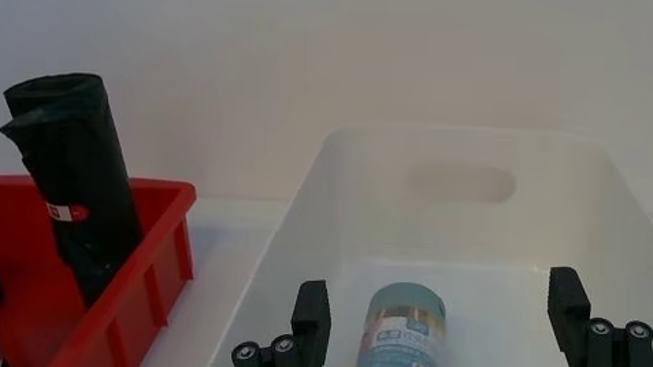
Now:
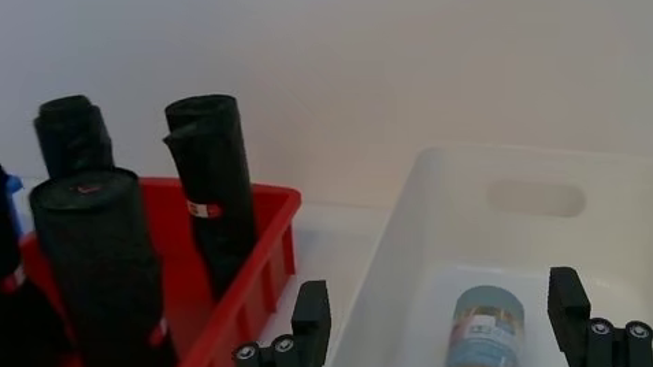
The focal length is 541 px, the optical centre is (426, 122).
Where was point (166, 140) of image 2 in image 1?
[4, 129]
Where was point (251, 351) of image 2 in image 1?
on the gripper
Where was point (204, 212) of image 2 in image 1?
[67, 215]
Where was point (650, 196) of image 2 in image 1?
[582, 177]
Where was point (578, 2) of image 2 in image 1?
out of view
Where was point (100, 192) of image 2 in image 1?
out of view
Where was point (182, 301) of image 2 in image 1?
[51, 320]
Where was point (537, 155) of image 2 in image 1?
[460, 136]
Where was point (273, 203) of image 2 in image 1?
[160, 200]
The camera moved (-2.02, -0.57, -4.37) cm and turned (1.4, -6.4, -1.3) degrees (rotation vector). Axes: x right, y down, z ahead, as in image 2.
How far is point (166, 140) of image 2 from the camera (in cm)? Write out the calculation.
Match in image 1: (4, 129)
Lens distortion: small
With the camera's turn undone = (4, 129) rotated by (-1.4, 6.4, 1.3) degrees = (93, 133)
Parallax in x = 93 - 166 = -73 px
Pixels from centre = 93 - 426 = -333 px
Depth = (focal length × move right - pixels from centre × move ahead) / parallax = (541 × (-2.02) - (-333) × (-4.37)) / (-73) = (-1092.82 - 1455.21) / (-73) = -2548.03 / (-73) = 34.9 cm
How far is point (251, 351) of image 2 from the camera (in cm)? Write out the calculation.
Match in image 1: it moves with the camera, so can't triangulate
Estimated depth ≈ 14.0 cm
